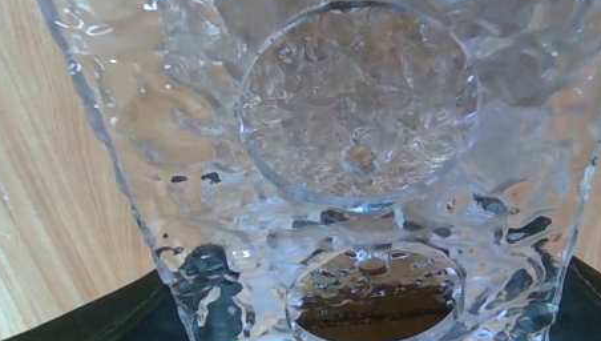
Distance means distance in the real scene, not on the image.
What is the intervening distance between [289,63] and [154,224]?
37 mm

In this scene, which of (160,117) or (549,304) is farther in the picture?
(549,304)

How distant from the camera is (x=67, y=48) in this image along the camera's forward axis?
0.07 meters

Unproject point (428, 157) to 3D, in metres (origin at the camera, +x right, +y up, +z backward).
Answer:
(0.018, 0.002, -0.078)

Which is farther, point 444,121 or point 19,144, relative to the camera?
point 19,144

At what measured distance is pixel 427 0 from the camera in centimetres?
6.3

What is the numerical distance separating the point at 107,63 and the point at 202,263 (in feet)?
0.12

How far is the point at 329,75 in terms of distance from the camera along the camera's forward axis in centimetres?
7.0

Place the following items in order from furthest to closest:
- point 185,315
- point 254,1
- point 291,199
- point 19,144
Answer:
1. point 19,144
2. point 185,315
3. point 291,199
4. point 254,1

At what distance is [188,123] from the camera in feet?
0.25

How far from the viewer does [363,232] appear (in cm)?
8.8

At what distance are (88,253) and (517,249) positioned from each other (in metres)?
0.16

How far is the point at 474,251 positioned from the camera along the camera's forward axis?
0.294ft

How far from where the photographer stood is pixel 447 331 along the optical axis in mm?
101

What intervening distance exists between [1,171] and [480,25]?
0.527 feet

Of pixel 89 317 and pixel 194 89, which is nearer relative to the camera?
pixel 194 89

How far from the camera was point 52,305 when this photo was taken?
0.731 feet

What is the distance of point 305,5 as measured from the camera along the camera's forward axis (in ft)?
0.21

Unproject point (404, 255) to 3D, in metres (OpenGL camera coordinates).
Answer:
(0.017, -0.014, -0.090)

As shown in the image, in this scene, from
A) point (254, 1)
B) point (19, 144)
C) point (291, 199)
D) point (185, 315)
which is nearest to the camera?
point (254, 1)

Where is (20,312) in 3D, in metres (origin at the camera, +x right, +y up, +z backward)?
(-0.103, -0.053, -0.225)

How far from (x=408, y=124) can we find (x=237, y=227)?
0.105 ft
